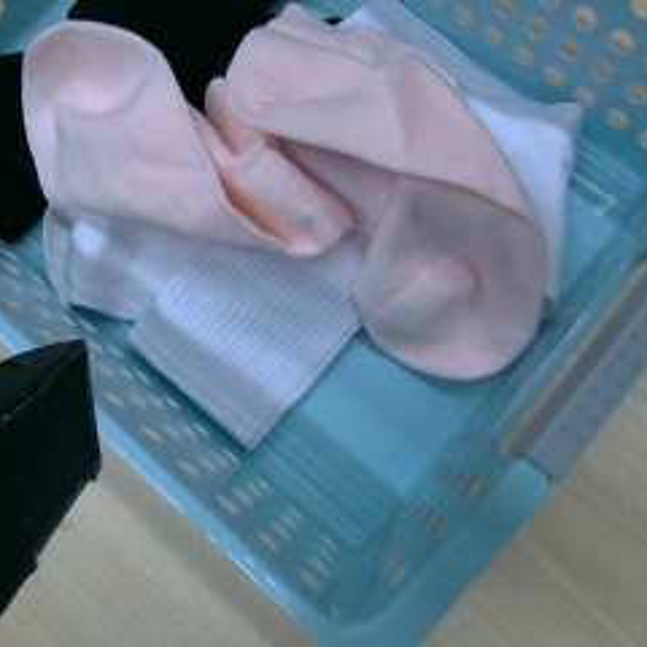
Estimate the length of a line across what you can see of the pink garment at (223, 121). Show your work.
Actual size ≈ 20.0 cm
Opposite edges: (39, 38), (545, 266)
Size in the image = sqrt((545 - 39)^2 + (266 - 38)^2) = 555 px
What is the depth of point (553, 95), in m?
0.238
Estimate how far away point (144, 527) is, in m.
0.229
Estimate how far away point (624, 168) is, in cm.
24.0
